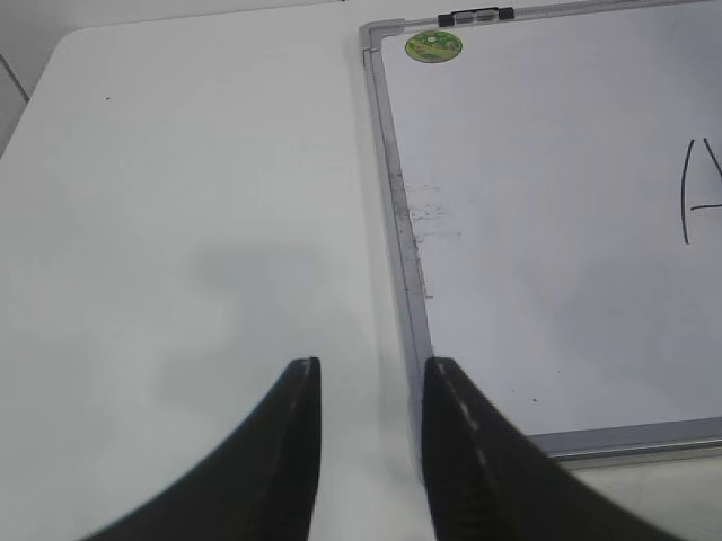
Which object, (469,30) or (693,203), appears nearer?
(693,203)

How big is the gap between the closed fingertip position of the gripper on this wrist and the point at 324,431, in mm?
210

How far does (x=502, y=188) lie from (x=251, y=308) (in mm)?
206

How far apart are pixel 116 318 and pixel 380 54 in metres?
0.341

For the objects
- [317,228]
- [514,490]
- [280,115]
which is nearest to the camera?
[514,490]

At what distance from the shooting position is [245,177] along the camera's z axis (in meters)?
0.454

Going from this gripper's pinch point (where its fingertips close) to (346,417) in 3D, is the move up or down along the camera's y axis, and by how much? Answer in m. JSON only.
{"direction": "down", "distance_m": 0.061}

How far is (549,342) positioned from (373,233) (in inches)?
5.62

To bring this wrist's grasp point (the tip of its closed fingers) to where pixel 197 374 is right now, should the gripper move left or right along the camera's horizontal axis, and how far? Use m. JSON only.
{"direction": "left", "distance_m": 0.104}

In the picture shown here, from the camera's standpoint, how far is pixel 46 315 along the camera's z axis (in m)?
0.381

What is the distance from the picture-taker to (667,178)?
1.361 ft

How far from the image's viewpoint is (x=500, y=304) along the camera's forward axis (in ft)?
1.177

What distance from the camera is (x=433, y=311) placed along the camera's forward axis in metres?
0.359

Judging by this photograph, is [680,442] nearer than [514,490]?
No

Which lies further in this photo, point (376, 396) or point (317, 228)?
point (317, 228)

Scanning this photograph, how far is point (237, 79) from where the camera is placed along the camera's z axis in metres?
0.540

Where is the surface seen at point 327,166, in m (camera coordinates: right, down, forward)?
(-0.027, -0.070, 0.456)

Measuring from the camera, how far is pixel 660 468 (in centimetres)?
29.4

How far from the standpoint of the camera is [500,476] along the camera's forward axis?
0.075 meters

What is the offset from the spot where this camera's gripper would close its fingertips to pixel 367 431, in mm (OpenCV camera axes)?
(1, 66, 196)

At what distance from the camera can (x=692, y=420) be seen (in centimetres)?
30.5

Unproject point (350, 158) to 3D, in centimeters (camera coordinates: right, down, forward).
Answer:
(-0.9, -7.8, 46.0)

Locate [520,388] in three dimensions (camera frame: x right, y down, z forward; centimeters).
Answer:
(9.3, 7.9, 32.3)

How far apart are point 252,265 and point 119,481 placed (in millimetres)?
157

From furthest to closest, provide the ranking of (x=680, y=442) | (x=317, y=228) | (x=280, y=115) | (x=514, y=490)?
1. (x=280, y=115)
2. (x=317, y=228)
3. (x=680, y=442)
4. (x=514, y=490)

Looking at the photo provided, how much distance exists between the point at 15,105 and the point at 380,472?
54.4 cm

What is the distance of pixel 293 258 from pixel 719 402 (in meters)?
0.273
